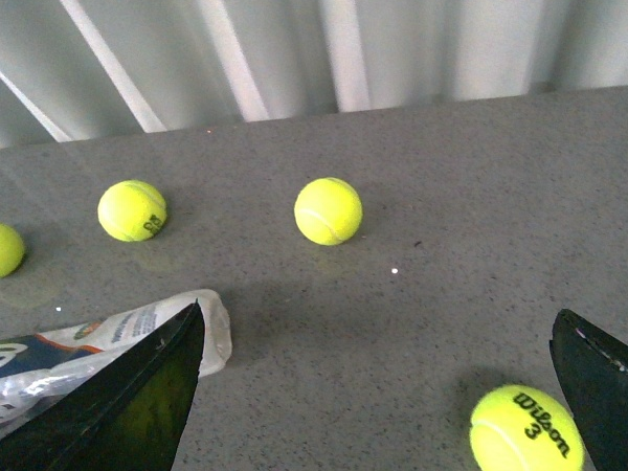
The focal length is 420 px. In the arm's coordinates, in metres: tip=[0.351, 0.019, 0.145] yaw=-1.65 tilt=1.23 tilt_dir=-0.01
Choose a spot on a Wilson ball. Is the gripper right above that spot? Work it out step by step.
Wilson ball: pixel (523, 431)
Spot straight below the gripper: below the picture
Offset right in the picture ≈ 0.074 m
Offset up in the picture ≈ 0.021 m
Picture right, in the arm's axes = (cos(yaw), sin(yaw)) = (cos(-1.65), sin(-1.65)) = (-0.079, -0.997)
Picture up, in the arm's axes = (-sin(yaw), cos(yaw)) = (0.997, -0.079)
Move = offset right × picture right + offset up × picture up = 0.074 × (-0.079, -0.997) + 0.021 × (0.997, -0.079) = (0.015, -0.075) m
Goal = tip + move = (0.351, 0.019) + (0.015, -0.075) = (0.366, -0.056) m
Distance to move = √(0.015² + (-0.075)²) = 0.076 m
Lined up (within 0.02 m)? 0.076 ≥ 0.02, so no
